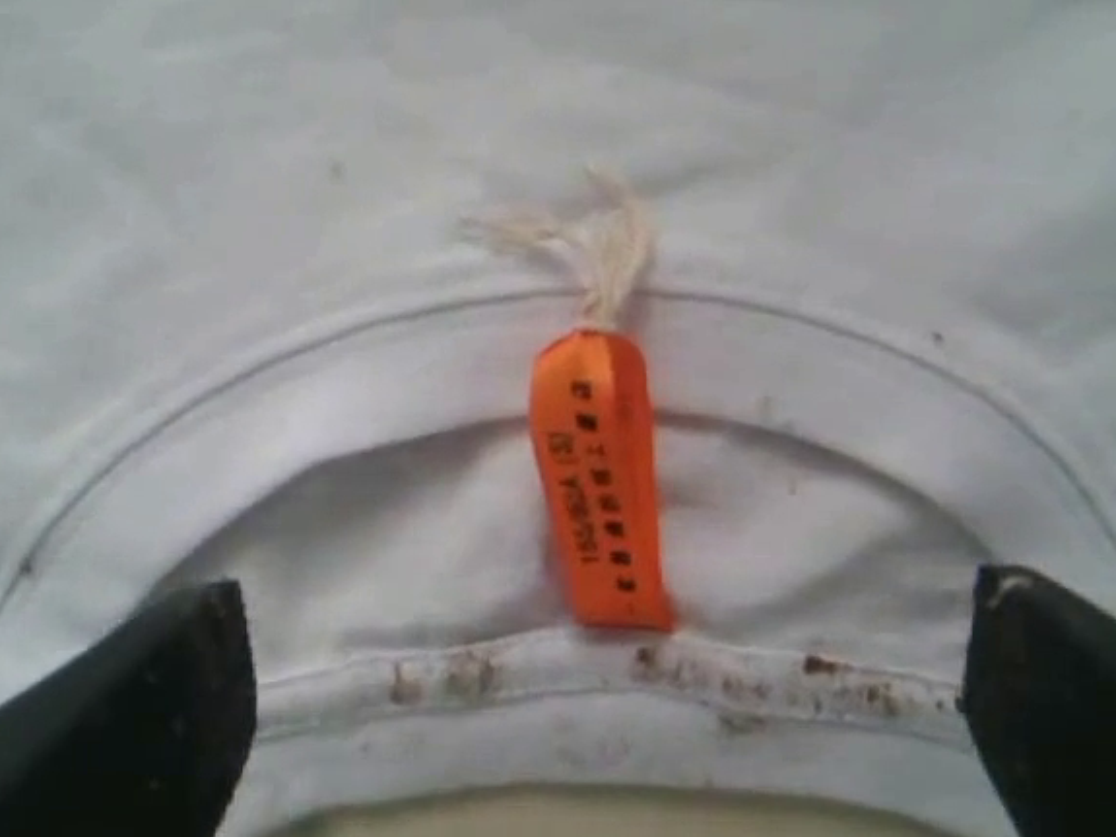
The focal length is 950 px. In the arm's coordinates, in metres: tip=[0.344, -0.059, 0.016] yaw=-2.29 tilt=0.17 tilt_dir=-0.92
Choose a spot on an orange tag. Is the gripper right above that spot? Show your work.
Orange tag: at (589, 385)
Where the gripper would land: (601, 571)
Error right in the image ≈ -0.002 m
Error up in the image ≈ 0.030 m
Image right, in the arm's axes = (cos(yaw), sin(yaw)) = (cos(-2.29), sin(-2.29)) = (-0.659, -0.752)
Image up, in the arm's axes = (-sin(yaw), cos(yaw)) = (0.752, -0.659)
Move = error right × image right + error up × image up = -0.002 × (-0.659, -0.752) + 0.030 × (0.752, -0.659) = (0.024, -0.018) m
Goal = tip + move = (0.344, -0.059) + (0.024, -0.018) = (0.368, -0.077) m
Distance to move = √(0.024² + (-0.018)²) = 0.030 m
Lined up (within 0.02 m)? 0.030 ≥ 0.02, so no
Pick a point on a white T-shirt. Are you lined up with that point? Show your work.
White T-shirt: at (930, 305)
Where the gripper would land: (601, 571)
Error right in the image ≈ 0.049 m
Error up in the image ≈ 0.039 m
Image right, in the arm's axes = (cos(yaw), sin(yaw)) = (cos(-2.29), sin(-2.29)) = (-0.659, -0.752)
Image up, in the arm's axes = (-sin(yaw), cos(yaw)) = (0.752, -0.659)
Move = error right × image right + error up × image up = 0.049 × (-0.659, -0.752) + 0.039 × (0.752, -0.659) = (-0.003, -0.063) m
Goal = tip + move = (0.344, -0.059) + (-0.003, -0.063) = (0.341, -0.122) m
Distance to move = √((-0.003)² + (-0.063)²) = 0.063 m
Lined up (within 0.02 m)? 0.063 ≥ 0.02, so no
